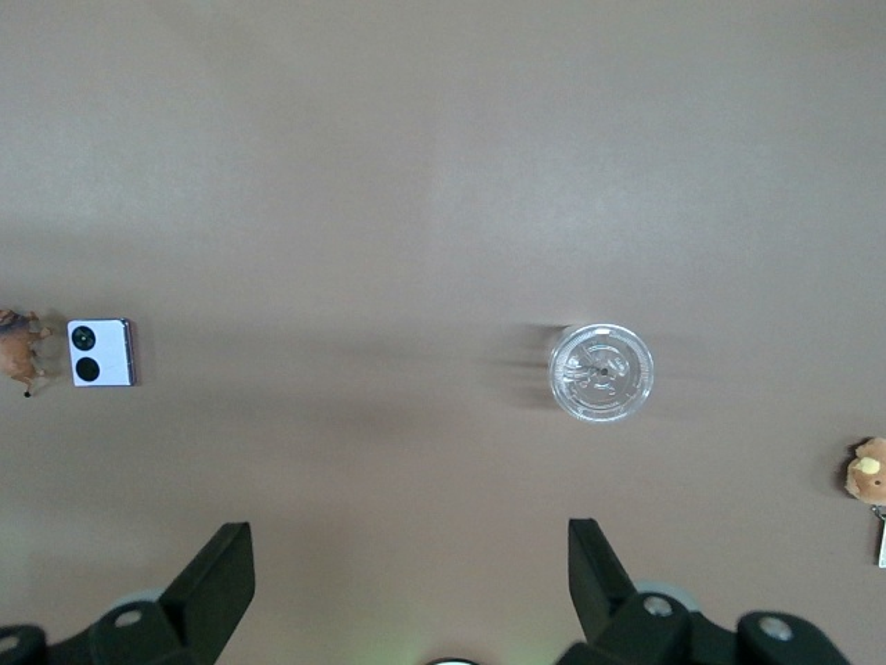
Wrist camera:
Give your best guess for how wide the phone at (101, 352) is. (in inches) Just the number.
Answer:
3.2
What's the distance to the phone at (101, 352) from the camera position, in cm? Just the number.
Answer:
67.0
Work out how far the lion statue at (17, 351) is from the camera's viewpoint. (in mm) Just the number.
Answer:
668
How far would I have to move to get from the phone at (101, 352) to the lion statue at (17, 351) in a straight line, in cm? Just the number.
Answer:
10.6
